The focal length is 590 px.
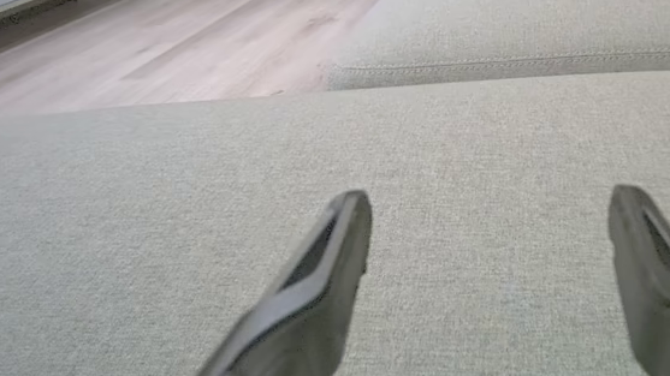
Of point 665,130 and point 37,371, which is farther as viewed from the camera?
point 665,130

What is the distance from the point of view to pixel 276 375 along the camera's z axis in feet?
0.254

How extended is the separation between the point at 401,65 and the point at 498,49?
0.353 feet

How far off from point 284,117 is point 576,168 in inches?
8.89

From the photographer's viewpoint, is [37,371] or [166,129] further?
[166,129]

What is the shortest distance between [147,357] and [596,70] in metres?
0.508

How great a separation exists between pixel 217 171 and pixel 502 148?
0.562ft

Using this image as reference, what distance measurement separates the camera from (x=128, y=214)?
1.182 ft

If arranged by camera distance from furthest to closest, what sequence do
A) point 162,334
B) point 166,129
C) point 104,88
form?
point 104,88
point 166,129
point 162,334

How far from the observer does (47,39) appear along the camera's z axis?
2.592 metres

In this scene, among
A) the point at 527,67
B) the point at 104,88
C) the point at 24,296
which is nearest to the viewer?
the point at 24,296

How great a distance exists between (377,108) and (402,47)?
252 mm

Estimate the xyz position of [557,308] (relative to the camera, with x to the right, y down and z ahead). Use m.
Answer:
(0.086, 0.048, 0.222)

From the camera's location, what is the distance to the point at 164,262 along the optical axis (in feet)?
1.016

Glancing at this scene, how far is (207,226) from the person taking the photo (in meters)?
0.329

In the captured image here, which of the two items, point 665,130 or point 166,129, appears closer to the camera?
point 665,130

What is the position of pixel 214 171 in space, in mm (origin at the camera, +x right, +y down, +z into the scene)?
(-69, -11, 383)

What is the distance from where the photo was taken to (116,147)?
46.0 centimetres

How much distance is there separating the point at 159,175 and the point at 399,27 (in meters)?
0.398

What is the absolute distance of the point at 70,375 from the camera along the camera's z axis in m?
0.264

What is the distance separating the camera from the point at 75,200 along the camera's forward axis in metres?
0.389

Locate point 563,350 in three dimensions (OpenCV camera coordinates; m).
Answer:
(0.083, 0.060, 0.207)

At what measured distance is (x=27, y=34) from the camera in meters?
2.728
